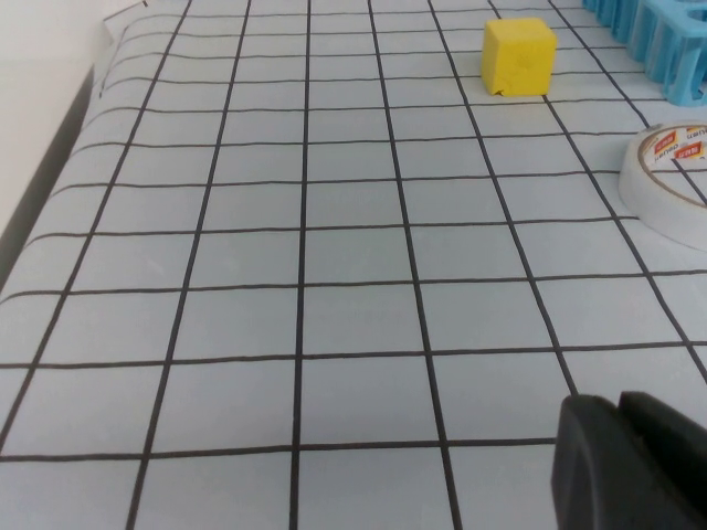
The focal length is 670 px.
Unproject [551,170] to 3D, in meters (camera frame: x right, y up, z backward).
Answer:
(0.104, 0.054, -0.359)

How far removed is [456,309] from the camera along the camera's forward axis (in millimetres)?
276

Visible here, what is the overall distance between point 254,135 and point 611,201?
200 millimetres

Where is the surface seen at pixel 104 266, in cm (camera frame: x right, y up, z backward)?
(-11.1, 0.2, -30.0)

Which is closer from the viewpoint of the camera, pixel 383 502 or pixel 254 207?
pixel 383 502

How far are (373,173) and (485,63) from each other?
136 mm

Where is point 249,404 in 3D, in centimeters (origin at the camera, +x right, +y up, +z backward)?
(-3.8, -4.7, -23.9)

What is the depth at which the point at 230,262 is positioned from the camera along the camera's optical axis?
0.989 ft

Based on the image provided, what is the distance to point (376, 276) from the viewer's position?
0.962ft

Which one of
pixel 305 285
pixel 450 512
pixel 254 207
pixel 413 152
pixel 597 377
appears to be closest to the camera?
pixel 450 512

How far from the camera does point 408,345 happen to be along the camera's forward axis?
0.261 metres

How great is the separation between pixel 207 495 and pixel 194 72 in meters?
0.332

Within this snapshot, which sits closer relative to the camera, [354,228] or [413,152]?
[354,228]

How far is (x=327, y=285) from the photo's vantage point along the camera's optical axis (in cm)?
28.9

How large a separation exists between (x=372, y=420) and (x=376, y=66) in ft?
0.999

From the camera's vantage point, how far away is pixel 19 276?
11.69 inches

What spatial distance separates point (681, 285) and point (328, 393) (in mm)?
158

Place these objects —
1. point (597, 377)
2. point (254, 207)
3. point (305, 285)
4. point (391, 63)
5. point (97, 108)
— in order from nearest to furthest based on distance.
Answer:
point (597, 377) < point (305, 285) < point (254, 207) < point (97, 108) < point (391, 63)

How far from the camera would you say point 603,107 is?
1.360ft

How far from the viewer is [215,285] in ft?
0.950

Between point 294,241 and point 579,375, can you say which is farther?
point 294,241

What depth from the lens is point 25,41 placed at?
0.637 metres

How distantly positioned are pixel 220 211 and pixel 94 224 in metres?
0.059
